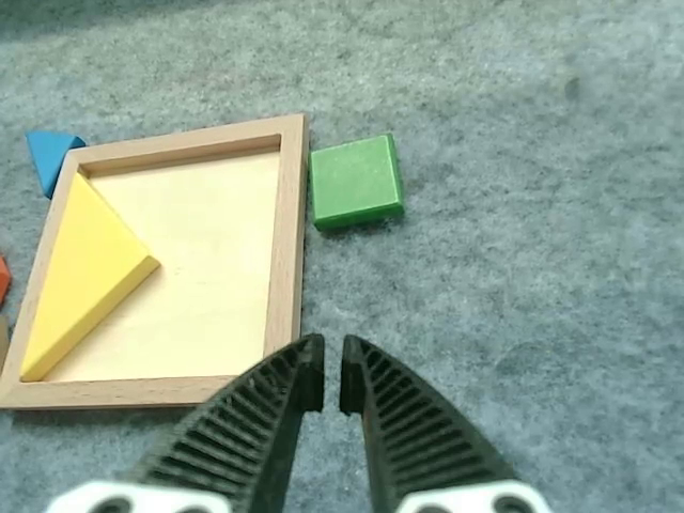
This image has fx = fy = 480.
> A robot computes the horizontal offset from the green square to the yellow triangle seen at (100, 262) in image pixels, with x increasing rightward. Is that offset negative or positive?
negative
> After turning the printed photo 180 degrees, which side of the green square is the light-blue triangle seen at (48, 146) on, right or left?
right
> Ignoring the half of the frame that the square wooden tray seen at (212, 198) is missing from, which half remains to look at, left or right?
left
